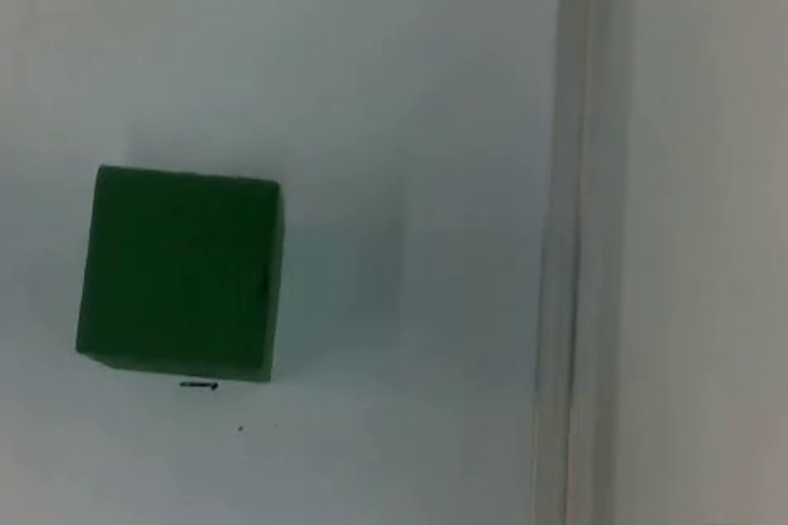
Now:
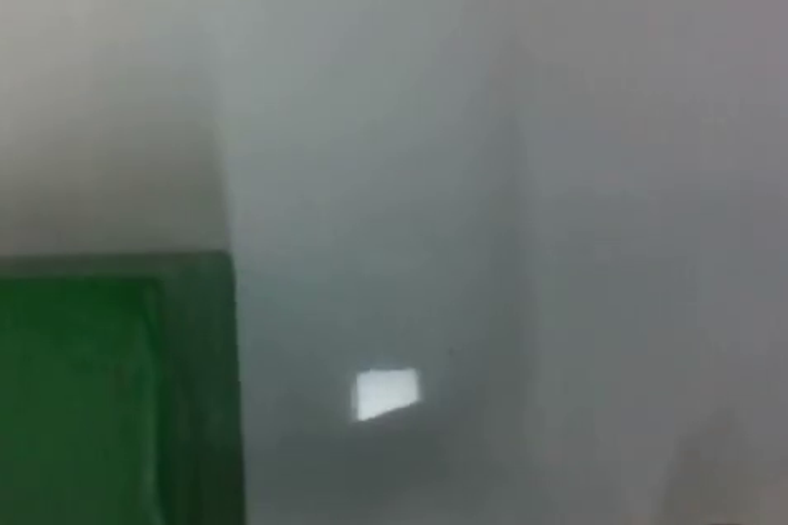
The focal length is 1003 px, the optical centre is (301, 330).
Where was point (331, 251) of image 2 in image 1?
[328, 228]
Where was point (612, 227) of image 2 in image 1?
[444, 231]
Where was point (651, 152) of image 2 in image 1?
[462, 204]
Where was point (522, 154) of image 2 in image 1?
[411, 198]
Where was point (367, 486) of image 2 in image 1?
[331, 327]
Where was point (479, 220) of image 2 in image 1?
[391, 222]
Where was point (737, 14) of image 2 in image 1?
[499, 156]
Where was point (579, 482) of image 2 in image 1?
[421, 334]
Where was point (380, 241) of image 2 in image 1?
[349, 226]
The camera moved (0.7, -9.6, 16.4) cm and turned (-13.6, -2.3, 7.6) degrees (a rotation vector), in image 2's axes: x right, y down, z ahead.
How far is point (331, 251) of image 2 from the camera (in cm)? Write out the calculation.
In image 1: (328, 228)
Lens distortion: small
Corrected for the turn = (328, 228) rotated by (13.6, 2.3, -7.6) degrees = (340, -29)
Shift in y = -29 - 251 = -280 px
Pixels from centre = -29 - 330 = -359 px
Depth = (focal length · move down - pixels from centre · move ahead) / shift = (1003 · (-9.6) - (-359) · 16.4) / (-280) = (-9628.8 - (-5887.6)) / (-280) = -3741.2 / (-280) = 13.4 cm
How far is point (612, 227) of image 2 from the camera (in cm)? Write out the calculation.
In image 1: (444, 231)
Lens distortion: small
Corrected for the turn = (444, 231) rotated by (13.6, 2.3, -7.6) degrees = (463, -43)
Shift in y = -43 - 227 = -270 px
Pixels from centre = -43 - 330 = -373 px
Depth = (focal length · move down - pixels from centre · move ahead) / shift = (1003 · (-9.6) - (-373) · 16.4) / (-270) = (-9628.8 - (-6117.2)) / (-270) = -3511.6 / (-270) = 13.0 cm
